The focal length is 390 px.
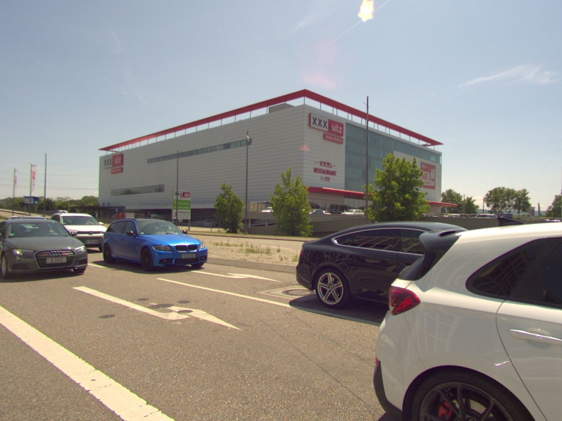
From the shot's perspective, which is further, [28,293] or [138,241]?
[138,241]

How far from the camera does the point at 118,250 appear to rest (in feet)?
38.8

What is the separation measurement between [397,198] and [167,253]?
2653 cm

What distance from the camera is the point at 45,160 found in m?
63.2

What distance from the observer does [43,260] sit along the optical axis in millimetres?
9330

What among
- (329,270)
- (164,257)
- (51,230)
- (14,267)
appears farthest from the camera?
(51,230)

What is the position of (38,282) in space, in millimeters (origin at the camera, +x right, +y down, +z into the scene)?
(-5420, 1557, 8740)

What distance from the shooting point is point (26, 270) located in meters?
9.12

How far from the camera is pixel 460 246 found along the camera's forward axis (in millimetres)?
2344

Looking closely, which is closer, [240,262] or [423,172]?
[240,262]

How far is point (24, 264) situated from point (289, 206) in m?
34.8

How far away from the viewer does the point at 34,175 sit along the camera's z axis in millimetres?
76103

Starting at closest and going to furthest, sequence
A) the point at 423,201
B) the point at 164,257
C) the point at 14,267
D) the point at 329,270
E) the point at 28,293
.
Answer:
the point at 329,270 < the point at 28,293 < the point at 14,267 < the point at 164,257 < the point at 423,201

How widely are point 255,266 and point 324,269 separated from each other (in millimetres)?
5300

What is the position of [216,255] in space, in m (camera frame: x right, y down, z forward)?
(-2.27, 1.57, 13.78)

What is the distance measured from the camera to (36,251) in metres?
9.23

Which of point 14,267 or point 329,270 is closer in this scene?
point 329,270

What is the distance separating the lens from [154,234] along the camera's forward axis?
1140cm

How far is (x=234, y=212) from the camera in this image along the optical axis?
171 feet

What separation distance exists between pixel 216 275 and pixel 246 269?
163 cm

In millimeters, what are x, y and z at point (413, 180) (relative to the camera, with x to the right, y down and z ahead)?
(11605, -2582, 34020)

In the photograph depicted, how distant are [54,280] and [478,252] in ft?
31.1

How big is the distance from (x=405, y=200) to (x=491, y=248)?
33919 millimetres
